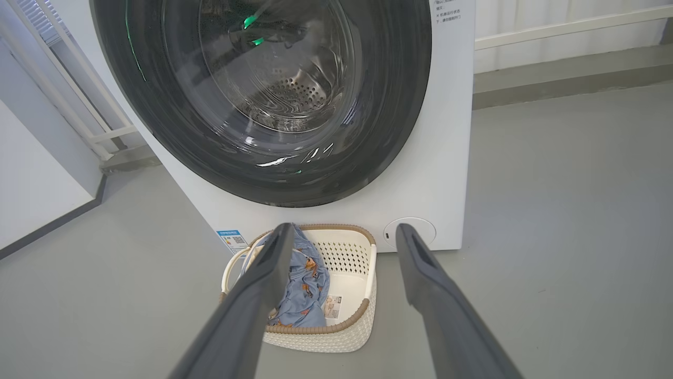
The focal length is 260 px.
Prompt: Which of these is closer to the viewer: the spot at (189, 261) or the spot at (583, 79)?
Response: The spot at (189, 261).

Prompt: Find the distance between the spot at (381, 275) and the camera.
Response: 22.6 inches.

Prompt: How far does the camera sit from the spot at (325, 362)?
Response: 18.2 inches.

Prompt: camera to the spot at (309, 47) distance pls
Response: 15.5 inches.

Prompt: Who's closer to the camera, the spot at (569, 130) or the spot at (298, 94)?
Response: The spot at (298, 94).

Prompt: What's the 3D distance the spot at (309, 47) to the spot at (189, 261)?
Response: 28.2 inches.

